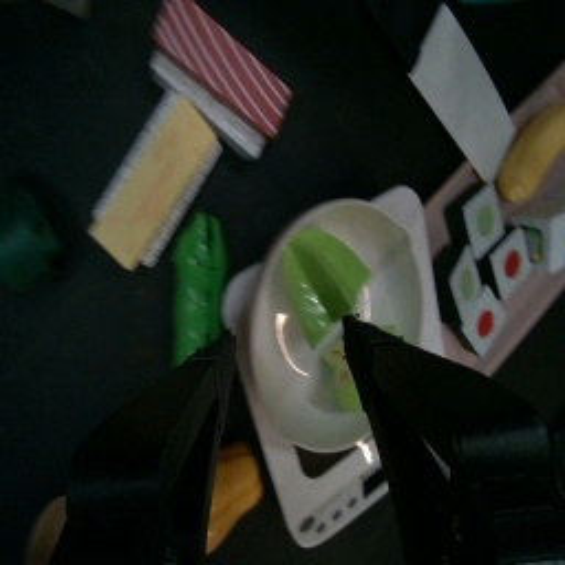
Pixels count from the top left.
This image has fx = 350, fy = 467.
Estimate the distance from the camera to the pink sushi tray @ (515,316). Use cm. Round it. 33 cm
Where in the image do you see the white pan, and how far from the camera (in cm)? (393,241), 22 cm
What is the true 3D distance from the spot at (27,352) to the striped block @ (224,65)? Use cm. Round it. 17 cm
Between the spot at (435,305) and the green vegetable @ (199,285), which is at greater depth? the spot at (435,305)
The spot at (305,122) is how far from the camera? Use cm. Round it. 24 cm
